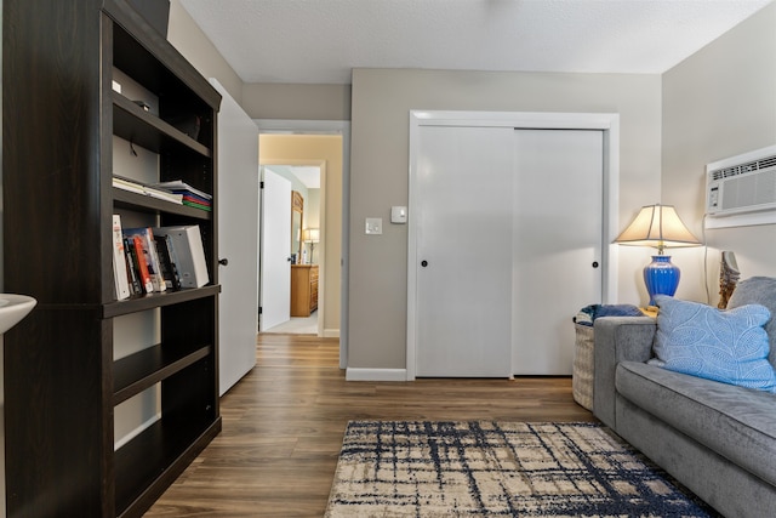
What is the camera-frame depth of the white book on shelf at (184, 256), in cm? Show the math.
Edge pixels: (176, 226), (188, 288)
Real size across the line of sight ~ 28.1 cm
Size in the image = sqrt((188 - 176)**2 + (288 - 226)**2) = 63 px
Focal length ~ 370 px
Distance = focal length * real size / size in the image = 370 * 28.1 / 63 = 165.0 cm
